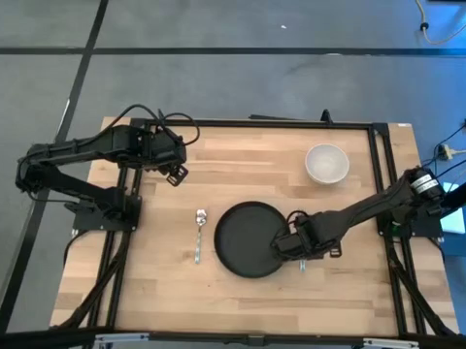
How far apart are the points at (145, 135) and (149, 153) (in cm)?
4.6
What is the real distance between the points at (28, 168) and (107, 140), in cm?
18.2
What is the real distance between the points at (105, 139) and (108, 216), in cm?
38.1
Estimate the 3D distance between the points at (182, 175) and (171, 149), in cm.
13.0
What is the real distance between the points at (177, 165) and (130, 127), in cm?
17.9
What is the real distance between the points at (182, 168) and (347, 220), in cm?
42.8
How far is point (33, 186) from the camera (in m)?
0.693
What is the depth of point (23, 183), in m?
0.674
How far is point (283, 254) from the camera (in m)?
0.718
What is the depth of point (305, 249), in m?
0.715
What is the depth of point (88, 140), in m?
0.651
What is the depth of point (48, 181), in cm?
72.3
